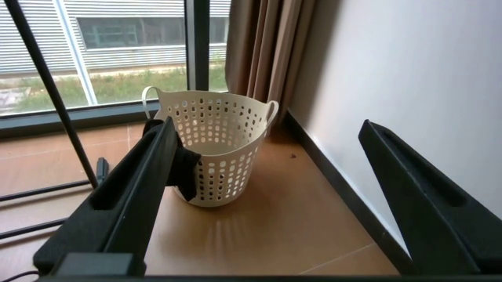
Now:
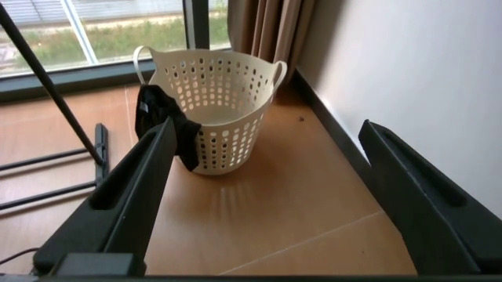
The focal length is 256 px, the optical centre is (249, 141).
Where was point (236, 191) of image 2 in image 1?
[232, 224]
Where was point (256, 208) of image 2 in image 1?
[251, 241]
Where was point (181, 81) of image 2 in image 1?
[182, 118]
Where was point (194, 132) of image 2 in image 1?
[193, 162]
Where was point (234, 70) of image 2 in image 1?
[231, 109]
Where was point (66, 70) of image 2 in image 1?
[70, 109]
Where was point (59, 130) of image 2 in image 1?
[61, 163]
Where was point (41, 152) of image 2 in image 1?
[42, 184]
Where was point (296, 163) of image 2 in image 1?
[289, 197]
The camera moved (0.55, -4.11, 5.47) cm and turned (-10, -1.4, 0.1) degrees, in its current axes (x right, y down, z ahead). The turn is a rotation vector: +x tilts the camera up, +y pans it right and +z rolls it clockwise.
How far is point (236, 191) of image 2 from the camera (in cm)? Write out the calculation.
In image 1: (232, 224)
Lens distortion: small
Corrected for the turn = (232, 224) rotated by (10, 1.4, -0.1) degrees = (239, 177)
Shift in y = 177 - 191 = -14 px
Pixels from centre = 177 - 141 = 36 px
Depth = (focal length * move down - pixels from centre * move ahead) / shift = (256 * (-4.11) - 36 * 5.47) / (-14) = (-1052.16 - 196.92) / (-14) = -1249.08 / (-14) = 89.2 cm
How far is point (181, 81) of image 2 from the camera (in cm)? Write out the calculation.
In image 1: (182, 118)
Lens distortion: small
Corrected for the turn = (182, 118) rotated by (10, 1.4, -0.1) degrees = (187, 72)
Shift in y = 72 - 81 = -9 px, too small to triangulate
Depth by eye: about 94.7 cm
